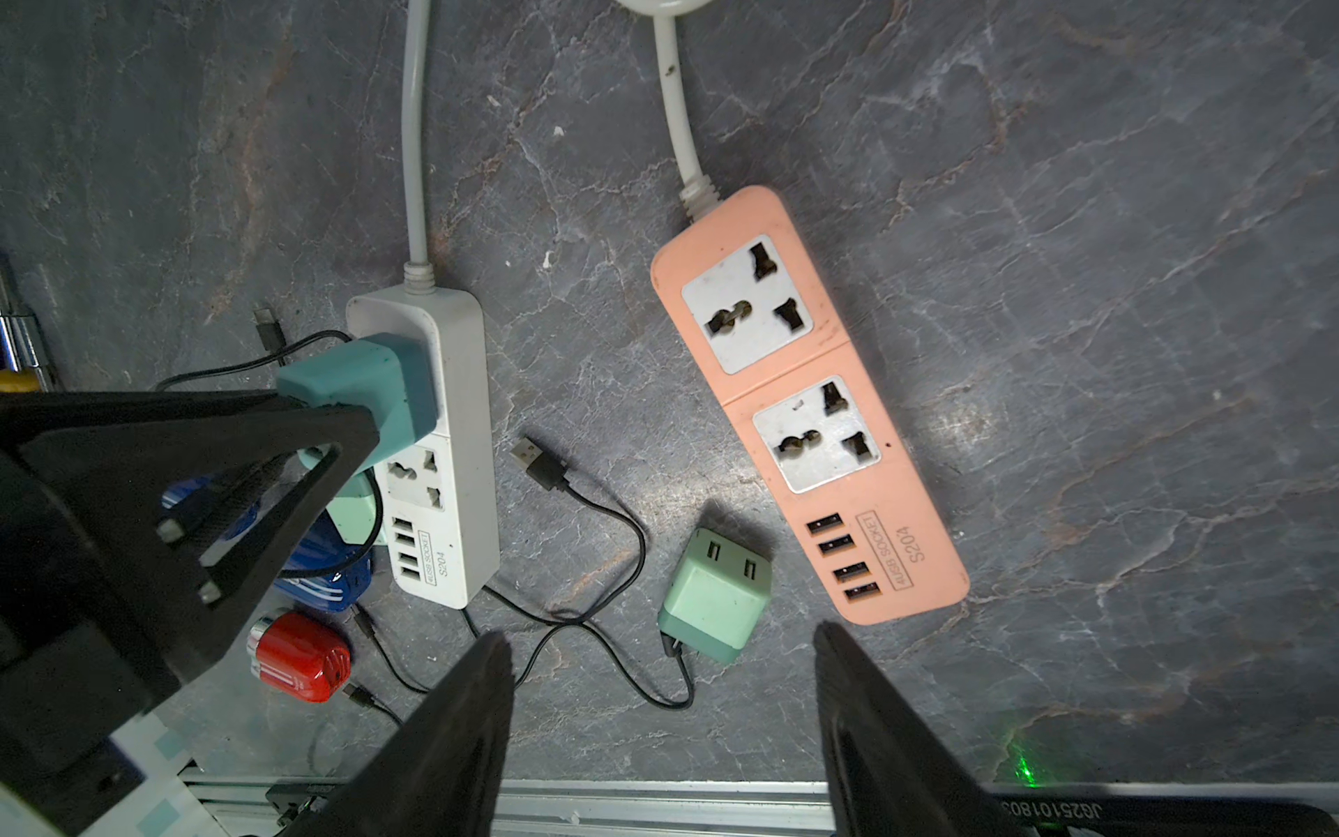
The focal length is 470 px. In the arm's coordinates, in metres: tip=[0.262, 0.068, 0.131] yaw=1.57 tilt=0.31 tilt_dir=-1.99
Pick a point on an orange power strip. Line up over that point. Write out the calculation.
Orange power strip: at (805, 406)
Where the gripper would land: (740, 431)
Error right in the image ≈ 0.025 m
Error up in the image ≈ 0.024 m
Image right, in the arm's axes = (cos(yaw), sin(yaw)) = (cos(1.57), sin(1.57)) = (0.001, 1.000)
Image up, in the arm's axes = (-sin(yaw), cos(yaw)) = (-1.000, 0.001)
Move = error right × image right + error up × image up = 0.025 × (0.001, 1.000) + 0.024 × (-1.000, 0.001) = (-0.024, 0.025) m
New position = tip + move = (0.262, 0.068) + (-0.024, 0.025) = (0.238, 0.093) m
Distance to move = √((-0.024)² + 0.025²) = 0.035 m
Lined up before the move (within 0.02 m)? 0.035 ≥ 0.02, so no
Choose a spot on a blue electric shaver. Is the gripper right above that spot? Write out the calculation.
Blue electric shaver: at (330, 593)
Where the gripper would land: (740, 431)
Error right in the image ≈ -0.247 m
Error up in the image ≈ -0.124 m
Image right, in the arm's axes = (cos(yaw), sin(yaw)) = (cos(1.57), sin(1.57)) = (0.001, 1.000)
Image up, in the arm's axes = (-sin(yaw), cos(yaw)) = (-1.000, 0.001)
Move = error right × image right + error up × image up = -0.247 × (0.001, 1.000) + (-0.124) × (-1.000, 0.001) = (0.124, -0.247) m
New position = tip + move = (0.262, 0.068) + (0.124, -0.247) = (0.386, -0.179) m
Distance to move = √(0.124² + (-0.247)²) = 0.276 m
Lined up (within 0.02 m)? 0.276 ≥ 0.02, so no
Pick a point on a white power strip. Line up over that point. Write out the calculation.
White power strip: at (448, 448)
Where the gripper would land: (740, 431)
Error right in the image ≈ -0.136 m
Error up in the image ≈ -0.014 m
Image right, in the arm's axes = (cos(yaw), sin(yaw)) = (cos(1.57), sin(1.57)) = (0.001, 1.000)
Image up, in the arm's axes = (-sin(yaw), cos(yaw)) = (-1.000, 0.001)
Move = error right × image right + error up × image up = -0.136 × (0.001, 1.000) + (-0.014) × (-1.000, 0.001) = (0.014, -0.136) m
New position = tip + move = (0.262, 0.068) + (0.014, -0.136) = (0.276, -0.068) m
Distance to move = √(0.014² + (-0.136)²) = 0.137 m
Lined up before the move (within 0.02 m)? 0.137 ≥ 0.02, so no
